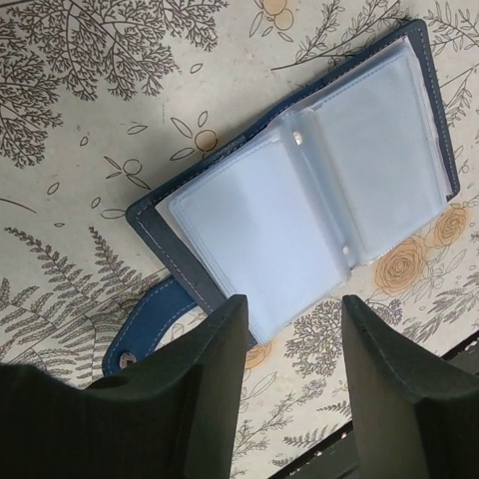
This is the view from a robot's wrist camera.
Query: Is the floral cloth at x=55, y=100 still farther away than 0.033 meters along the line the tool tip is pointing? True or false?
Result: true
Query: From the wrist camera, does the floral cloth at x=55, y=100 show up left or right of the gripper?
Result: left
